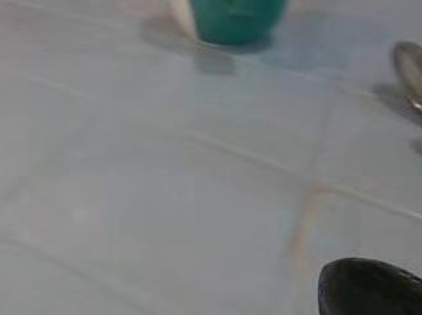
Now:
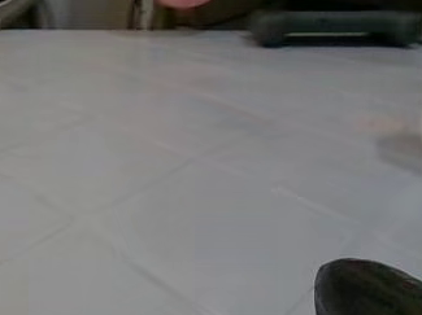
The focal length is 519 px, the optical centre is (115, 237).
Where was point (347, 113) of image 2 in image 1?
[120, 0]
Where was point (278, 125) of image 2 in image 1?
[53, 16]
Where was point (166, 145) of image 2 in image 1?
out of view
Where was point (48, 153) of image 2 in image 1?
out of view
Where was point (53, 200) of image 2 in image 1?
out of view
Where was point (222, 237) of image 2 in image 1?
out of view
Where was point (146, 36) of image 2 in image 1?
out of view
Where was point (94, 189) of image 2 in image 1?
out of view
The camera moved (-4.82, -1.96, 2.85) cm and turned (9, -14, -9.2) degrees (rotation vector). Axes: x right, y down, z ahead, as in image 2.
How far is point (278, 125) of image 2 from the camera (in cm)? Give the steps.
Match in image 1: (53, 16)
Lens distortion: small
Corrected for the turn = (53, 16) rotated by (-9, 14, 9.2) degrees = (208, 109)
Disparity in x = 208 − 278 = -70 px
Pixels from centre = 208 − 115 = 93 px
Depth = (focal length × move right − pixels from centre × move ahead) / disparity = (519 × (-4.82) − 93 × 2.85) / (-70) = (-2501.58 − 265.05) / (-70) = -2766.63 / (-70) = 39.5 cm
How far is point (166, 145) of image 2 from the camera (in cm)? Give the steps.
Match in image 1: out of view, so can't triangulate
Depth ≈ 35.8 cm
